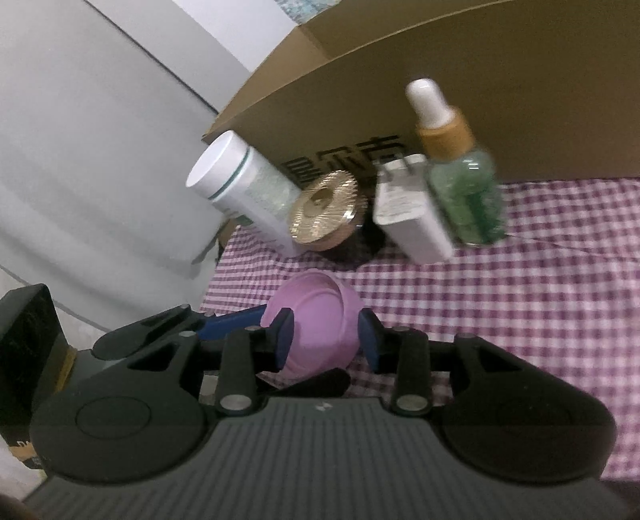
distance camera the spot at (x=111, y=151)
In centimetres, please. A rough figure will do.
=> 81
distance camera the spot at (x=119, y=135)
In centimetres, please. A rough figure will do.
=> 82
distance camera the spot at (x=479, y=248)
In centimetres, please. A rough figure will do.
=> 21
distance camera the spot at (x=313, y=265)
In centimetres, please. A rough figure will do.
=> 32
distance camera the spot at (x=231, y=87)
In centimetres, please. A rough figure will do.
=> 94
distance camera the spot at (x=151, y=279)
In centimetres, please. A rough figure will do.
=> 101
